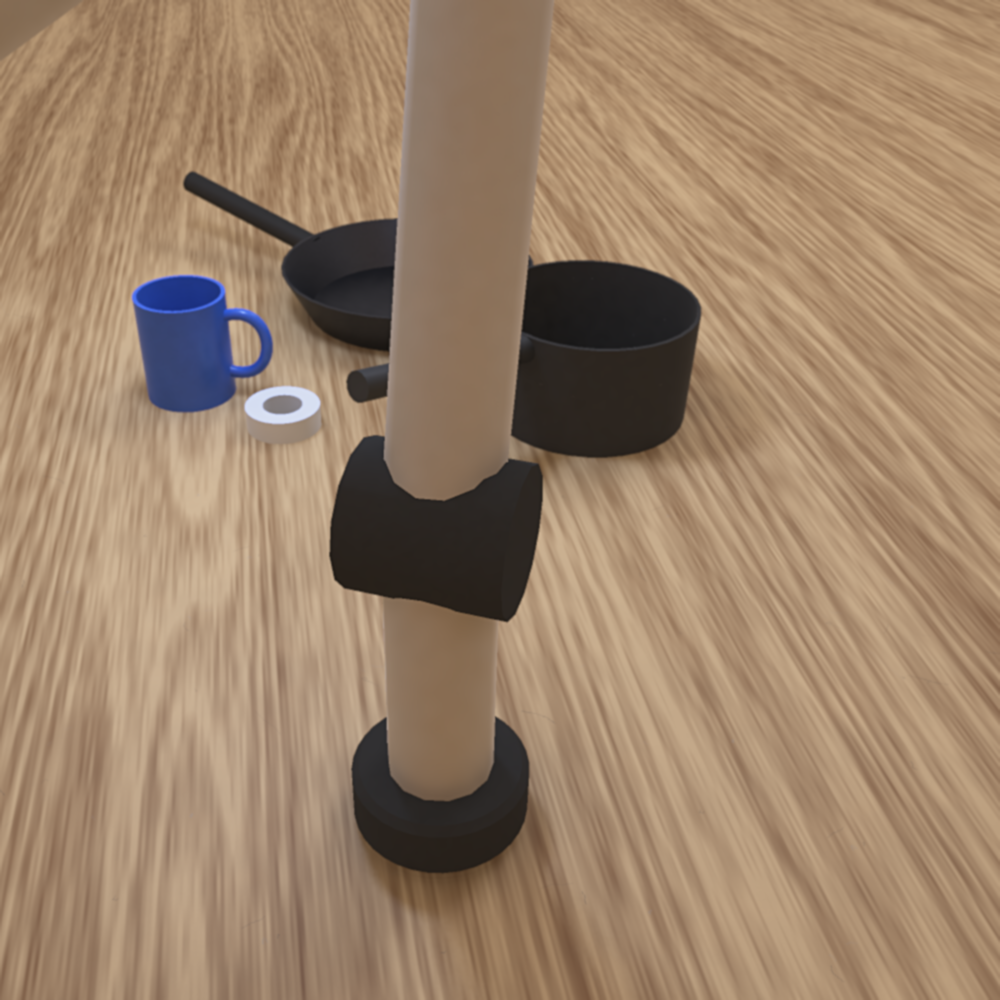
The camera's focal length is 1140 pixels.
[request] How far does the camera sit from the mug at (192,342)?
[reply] Roughly 90.5 cm.
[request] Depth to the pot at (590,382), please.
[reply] Depth: 85.9 cm.
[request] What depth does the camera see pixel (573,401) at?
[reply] Approximately 87.0 cm.
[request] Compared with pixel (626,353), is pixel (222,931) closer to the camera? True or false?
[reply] True.
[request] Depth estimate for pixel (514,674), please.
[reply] It's 69.4 cm away.
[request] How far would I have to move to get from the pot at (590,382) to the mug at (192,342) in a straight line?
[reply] About 31.7 cm apart.
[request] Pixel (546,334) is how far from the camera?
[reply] I'd say 100.9 cm.
